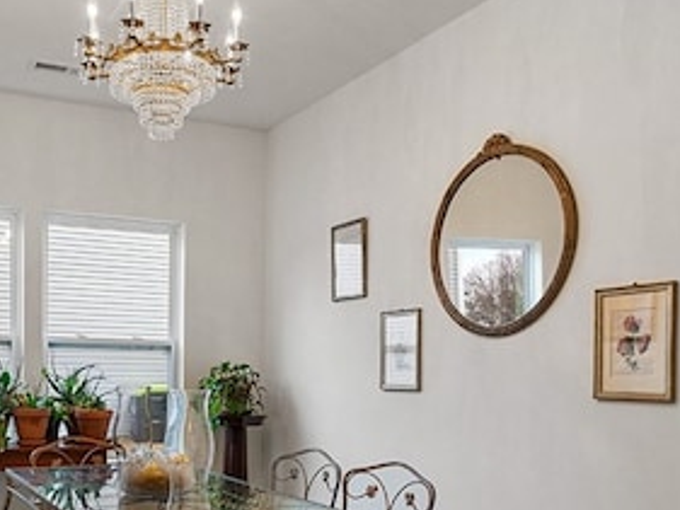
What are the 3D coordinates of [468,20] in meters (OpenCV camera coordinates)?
(0.53, -1.02, 3.87)

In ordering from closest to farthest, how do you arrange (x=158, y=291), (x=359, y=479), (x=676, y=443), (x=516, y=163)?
(x=676, y=443) < (x=516, y=163) < (x=359, y=479) < (x=158, y=291)

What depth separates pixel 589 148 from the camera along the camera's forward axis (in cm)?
327

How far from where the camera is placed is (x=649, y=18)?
311 centimetres

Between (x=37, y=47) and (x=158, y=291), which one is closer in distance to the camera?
(x=37, y=47)

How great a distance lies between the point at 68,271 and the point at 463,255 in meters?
2.35

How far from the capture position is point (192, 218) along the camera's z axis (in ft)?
16.8

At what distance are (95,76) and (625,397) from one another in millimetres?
2143

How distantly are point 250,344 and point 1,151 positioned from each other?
6.47ft

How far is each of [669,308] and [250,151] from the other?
3120 mm

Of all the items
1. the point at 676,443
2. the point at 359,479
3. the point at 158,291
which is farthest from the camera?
the point at 158,291

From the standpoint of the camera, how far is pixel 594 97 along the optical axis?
3.27 meters

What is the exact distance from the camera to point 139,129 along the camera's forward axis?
498cm

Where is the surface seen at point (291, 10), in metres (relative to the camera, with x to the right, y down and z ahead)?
(-0.23, -1.07, 3.73)

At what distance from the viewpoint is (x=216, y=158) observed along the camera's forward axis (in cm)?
525

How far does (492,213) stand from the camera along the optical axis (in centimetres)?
364

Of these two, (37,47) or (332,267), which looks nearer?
(37,47)

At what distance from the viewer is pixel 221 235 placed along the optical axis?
5.23 m

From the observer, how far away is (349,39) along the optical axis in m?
4.09

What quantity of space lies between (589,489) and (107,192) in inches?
123

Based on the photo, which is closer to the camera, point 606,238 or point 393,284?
point 606,238

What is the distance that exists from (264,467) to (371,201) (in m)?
1.91

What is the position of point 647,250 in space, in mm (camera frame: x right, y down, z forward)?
(1018, -3, 3020)
